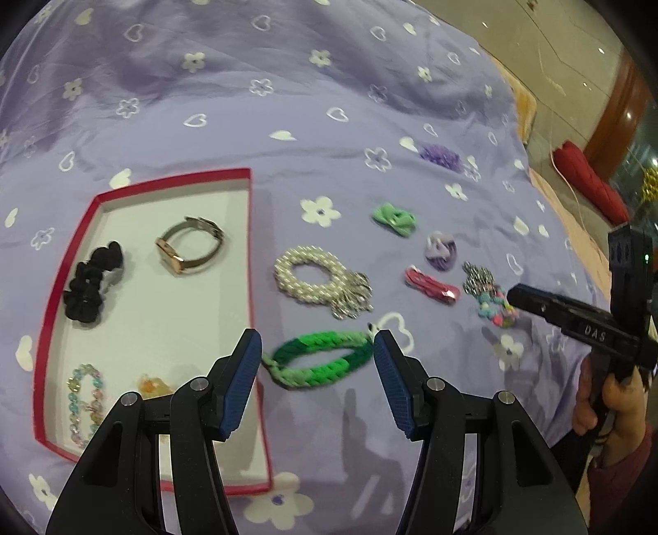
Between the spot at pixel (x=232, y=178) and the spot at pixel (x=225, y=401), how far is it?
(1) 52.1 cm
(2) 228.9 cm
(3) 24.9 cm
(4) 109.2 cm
(3) 24.9 cm
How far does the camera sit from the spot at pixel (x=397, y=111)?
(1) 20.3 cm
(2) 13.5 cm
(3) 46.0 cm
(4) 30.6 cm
(3) 46.0 cm
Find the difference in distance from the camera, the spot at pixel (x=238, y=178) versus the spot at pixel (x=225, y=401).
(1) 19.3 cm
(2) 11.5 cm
(1) 19.3 cm
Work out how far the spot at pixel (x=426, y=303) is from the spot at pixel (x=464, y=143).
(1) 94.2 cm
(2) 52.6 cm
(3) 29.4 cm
(2) 52.6 cm
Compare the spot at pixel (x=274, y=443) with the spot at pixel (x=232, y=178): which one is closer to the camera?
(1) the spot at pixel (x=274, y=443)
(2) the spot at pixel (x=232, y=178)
(1) the spot at pixel (x=274, y=443)
